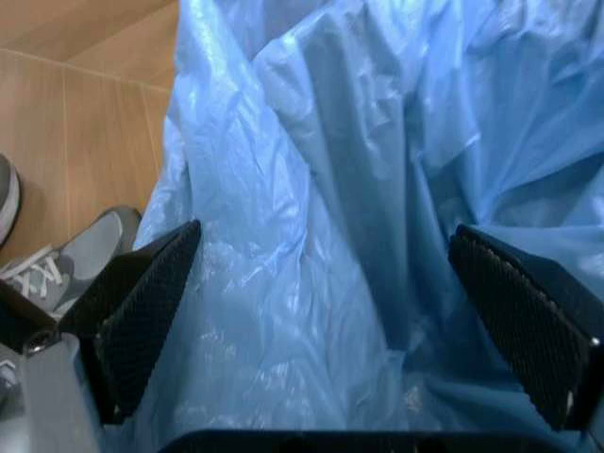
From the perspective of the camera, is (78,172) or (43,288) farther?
(78,172)

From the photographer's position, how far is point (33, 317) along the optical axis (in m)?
0.18

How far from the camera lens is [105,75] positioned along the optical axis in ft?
1.79

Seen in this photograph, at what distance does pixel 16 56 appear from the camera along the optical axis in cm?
61.2

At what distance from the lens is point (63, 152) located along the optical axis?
49.2cm

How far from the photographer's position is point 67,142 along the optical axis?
0.50 meters

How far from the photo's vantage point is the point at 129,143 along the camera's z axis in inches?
18.62

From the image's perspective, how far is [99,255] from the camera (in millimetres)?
341

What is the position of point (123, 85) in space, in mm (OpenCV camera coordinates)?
(-307, -185, 526)

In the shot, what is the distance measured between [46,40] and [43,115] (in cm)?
17.2

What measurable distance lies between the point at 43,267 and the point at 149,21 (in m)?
0.42

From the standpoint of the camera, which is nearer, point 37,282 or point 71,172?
point 37,282

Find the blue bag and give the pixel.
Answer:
(358, 189)

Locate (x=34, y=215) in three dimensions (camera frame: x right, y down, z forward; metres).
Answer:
(-0.399, -0.013, 0.453)

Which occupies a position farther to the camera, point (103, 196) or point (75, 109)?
point (75, 109)

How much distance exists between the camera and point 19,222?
0.45 meters

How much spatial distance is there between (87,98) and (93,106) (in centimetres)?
2.4

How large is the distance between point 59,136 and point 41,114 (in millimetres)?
69
